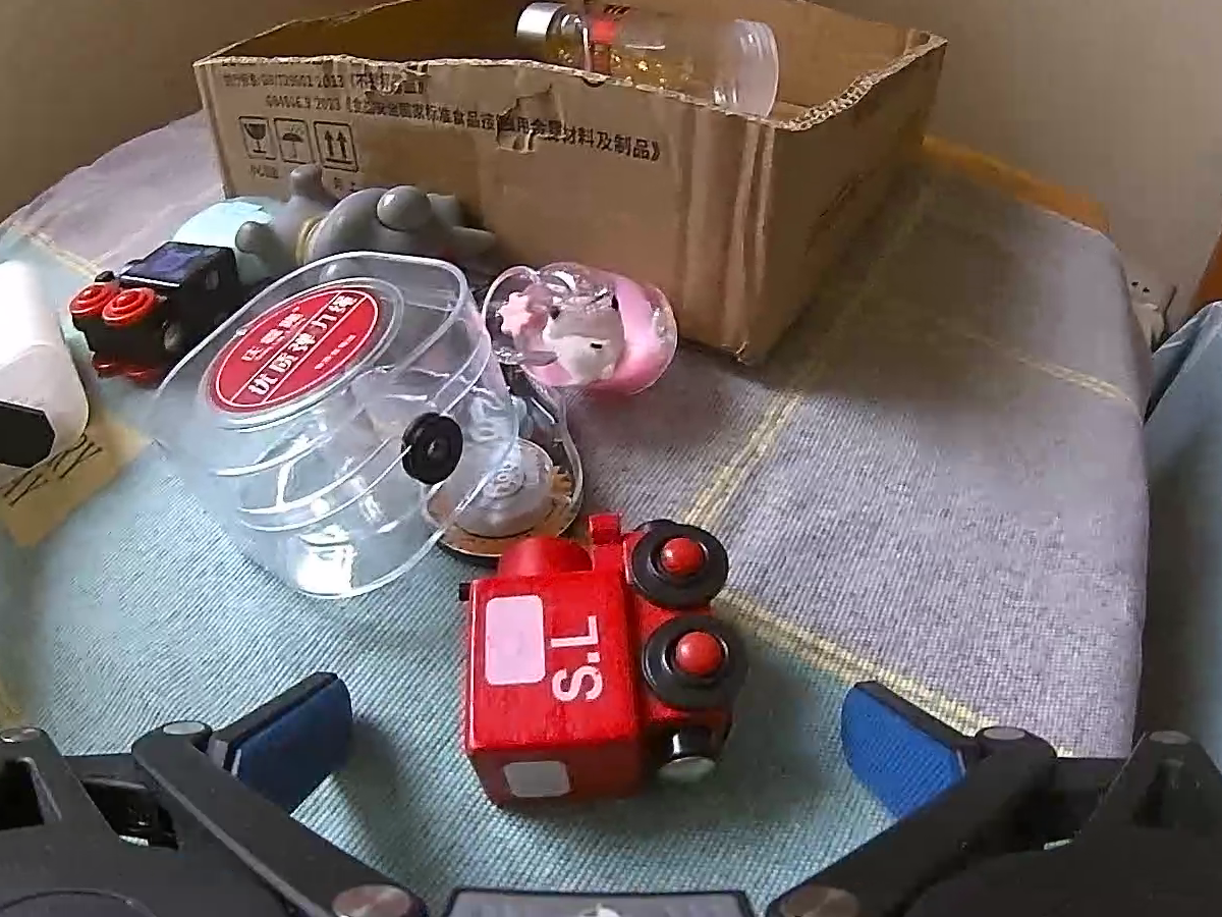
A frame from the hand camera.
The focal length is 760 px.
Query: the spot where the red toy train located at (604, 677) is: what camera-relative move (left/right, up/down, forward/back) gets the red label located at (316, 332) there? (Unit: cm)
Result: 6.4 centimeters to the right, then 6.7 centimeters down, then 3.4 centimeters back
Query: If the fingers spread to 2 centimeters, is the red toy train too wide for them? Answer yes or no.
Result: Yes
